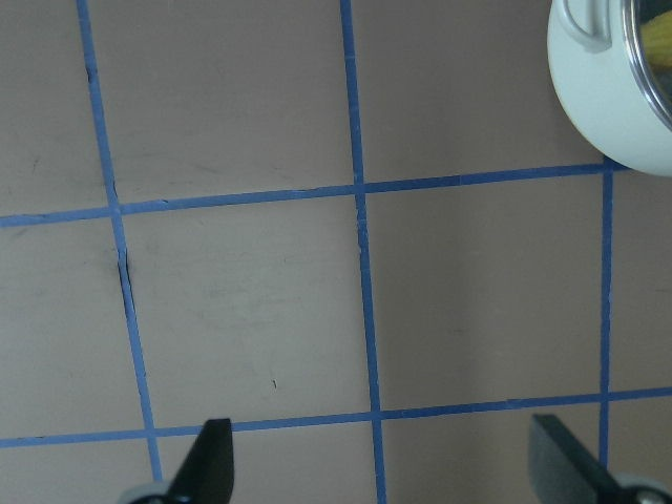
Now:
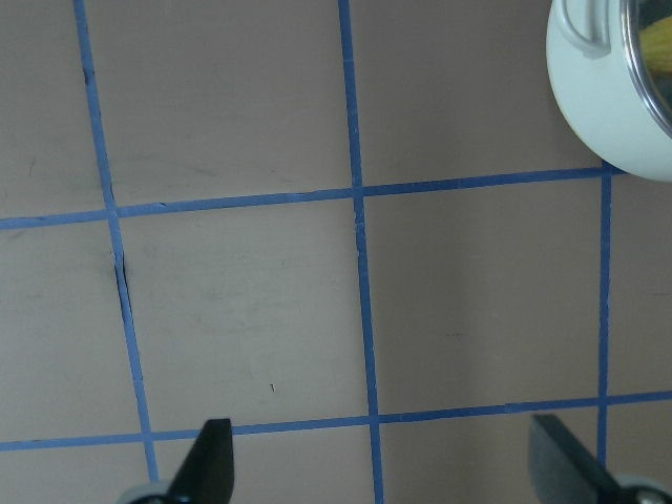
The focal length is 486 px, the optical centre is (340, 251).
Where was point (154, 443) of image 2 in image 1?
[157, 439]
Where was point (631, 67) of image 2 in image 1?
[633, 61]
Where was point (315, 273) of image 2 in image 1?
[317, 270]
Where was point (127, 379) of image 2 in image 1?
[130, 376]
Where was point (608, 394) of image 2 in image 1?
[610, 390]
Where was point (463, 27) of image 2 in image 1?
[464, 24]
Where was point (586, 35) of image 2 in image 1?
[587, 29]
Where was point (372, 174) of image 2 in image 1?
[373, 171]
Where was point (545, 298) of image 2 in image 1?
[547, 294]
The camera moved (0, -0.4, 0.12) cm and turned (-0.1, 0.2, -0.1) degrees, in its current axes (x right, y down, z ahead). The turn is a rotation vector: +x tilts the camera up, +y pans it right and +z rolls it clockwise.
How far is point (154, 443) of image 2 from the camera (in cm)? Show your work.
In image 1: (157, 439)
Lens distortion: small
With the camera's turn undone = (157, 439) rotated by (0.1, -0.2, 0.1) degrees = (155, 438)
Parallax in y = 438 - 443 = -5 px, too small to triangulate
Estimated depth: about 51.5 cm
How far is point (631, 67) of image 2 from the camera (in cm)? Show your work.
In image 1: (633, 61)
Lens distortion: small
With the camera's turn undone = (633, 61) rotated by (0.1, -0.2, 0.1) degrees = (631, 61)
Parallax in y = 61 - 67 = -6 px, too small to triangulate
Estimated depth: about 32.5 cm
